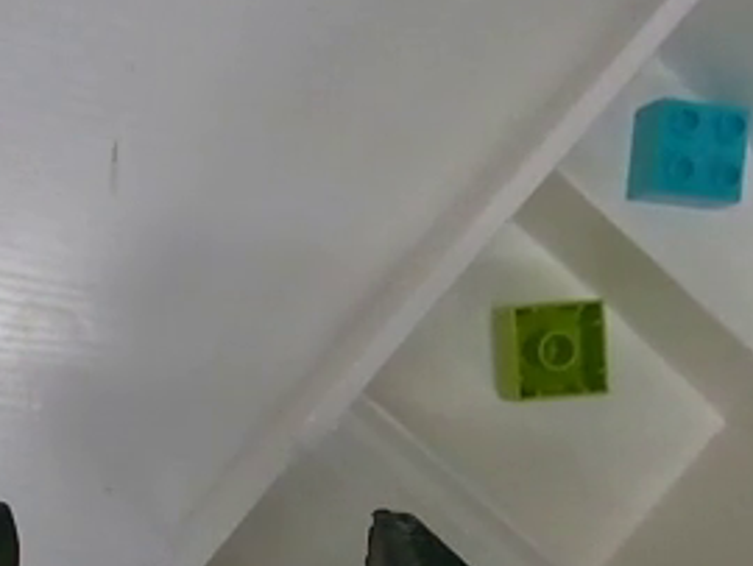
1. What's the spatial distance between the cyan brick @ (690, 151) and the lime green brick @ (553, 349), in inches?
Approximately 3.1in.
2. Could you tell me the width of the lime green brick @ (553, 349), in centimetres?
Approximately 3.8cm.
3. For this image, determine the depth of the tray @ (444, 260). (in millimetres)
Approximately 286mm.
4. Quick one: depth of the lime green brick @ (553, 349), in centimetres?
Approximately 36.3cm.
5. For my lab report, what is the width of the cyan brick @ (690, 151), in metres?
Approximately 0.036m.
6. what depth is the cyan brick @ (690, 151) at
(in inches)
Approximately 14.2in.
